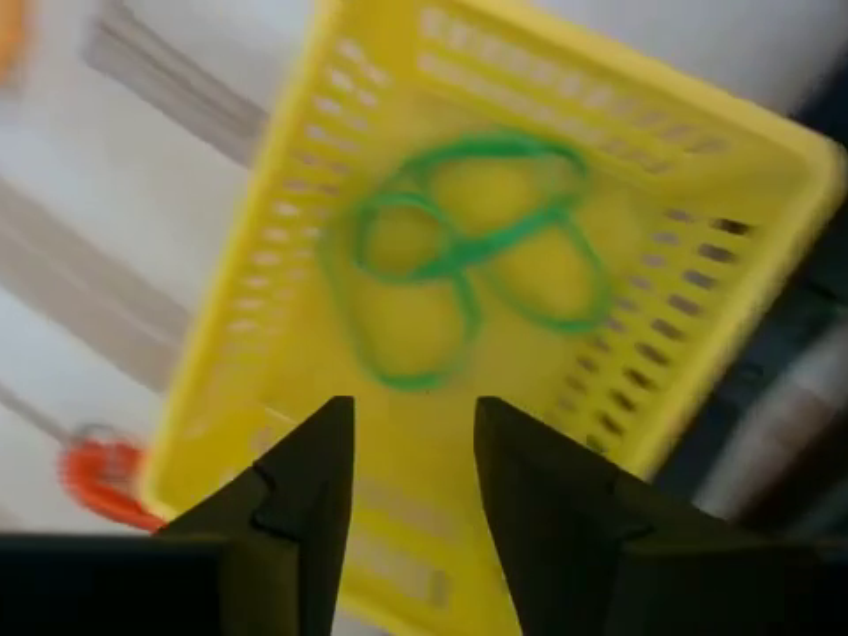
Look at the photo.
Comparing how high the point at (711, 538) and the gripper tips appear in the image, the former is lower.
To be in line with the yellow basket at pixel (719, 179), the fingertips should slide 3 inches right.
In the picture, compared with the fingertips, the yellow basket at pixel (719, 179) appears higher.
